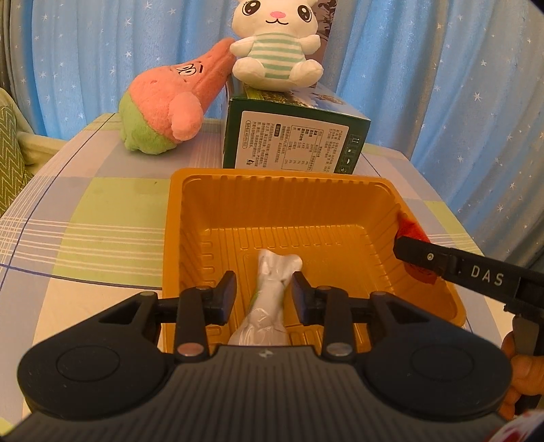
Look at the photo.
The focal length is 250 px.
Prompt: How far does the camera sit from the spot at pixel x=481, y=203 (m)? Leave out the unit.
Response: 0.724

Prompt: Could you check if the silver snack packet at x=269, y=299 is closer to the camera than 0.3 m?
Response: yes

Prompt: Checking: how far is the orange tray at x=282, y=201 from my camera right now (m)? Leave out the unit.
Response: 0.286

